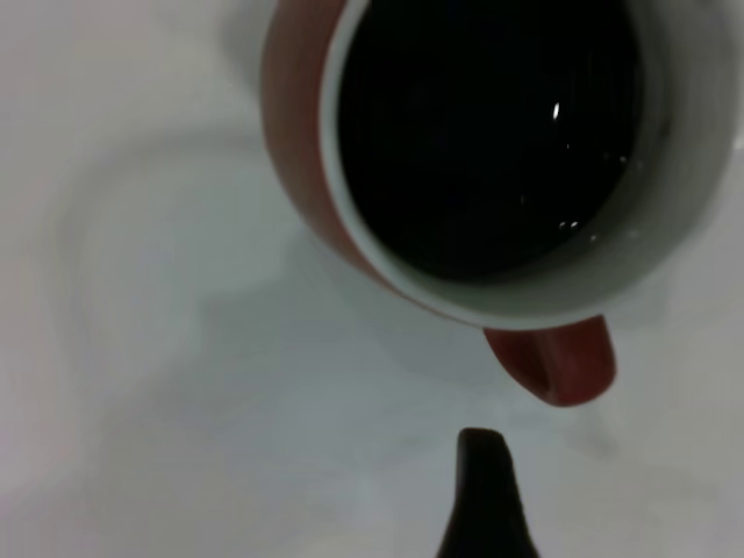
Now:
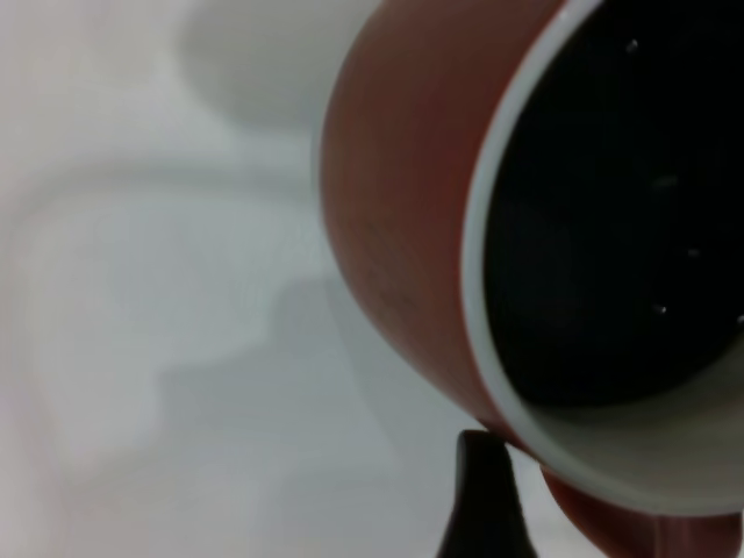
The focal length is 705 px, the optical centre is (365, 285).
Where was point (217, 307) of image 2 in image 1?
[129, 71]
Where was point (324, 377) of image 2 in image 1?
[245, 126]
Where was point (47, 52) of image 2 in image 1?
out of view
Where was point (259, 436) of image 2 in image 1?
[200, 191]
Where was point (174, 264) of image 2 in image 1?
[80, 34]
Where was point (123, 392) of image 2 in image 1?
[68, 163]
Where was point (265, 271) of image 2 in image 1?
[163, 29]
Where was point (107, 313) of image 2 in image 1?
[34, 90]
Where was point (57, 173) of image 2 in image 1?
out of view
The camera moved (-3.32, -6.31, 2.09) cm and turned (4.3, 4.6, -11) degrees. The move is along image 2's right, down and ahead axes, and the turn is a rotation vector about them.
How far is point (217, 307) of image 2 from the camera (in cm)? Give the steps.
Match in image 1: (129, 71)
Lens distortion: small
Without the rotation = (129, 71) rotated by (-4.3, -4.6, 11) degrees = (112, 76)
Parallax in y = 76 - 307 = -231 px
Pixels from centre = 76 - 285 = -209 px
Depth = (focal length * move down - pixels from centre * move ahead) / parallax = (705 * (-6.31) - (-209) * 2.09) / (-231) = (-4448.55 - (-436.81)) / (-231) = -4011.74 / (-231) = 17.4 cm
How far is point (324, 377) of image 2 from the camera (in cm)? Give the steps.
Match in image 1: (245, 126)
Lens distortion: small
Without the rotation = (245, 126) rotated by (-4.3, -4.6, 11) degrees = (216, 153)
Parallax in y = 153 - 377 = -224 px
Pixels from centre = 153 - 285 = -132 px
Depth = (focal length * move down - pixels from centre * move ahead) / parallax = (705 * (-6.31) - (-132) * 2.09) / (-224) = (-4448.55 - (-275.88)) / (-224) = -4172.67 / (-224) = 18.6 cm
